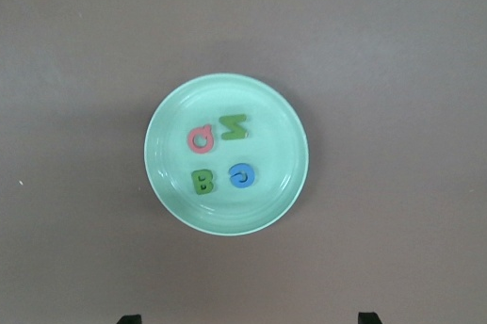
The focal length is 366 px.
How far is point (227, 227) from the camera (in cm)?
47.0
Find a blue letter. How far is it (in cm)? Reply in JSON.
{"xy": [242, 175], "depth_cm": 46.1}
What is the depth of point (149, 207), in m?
0.48
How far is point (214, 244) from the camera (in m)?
0.49
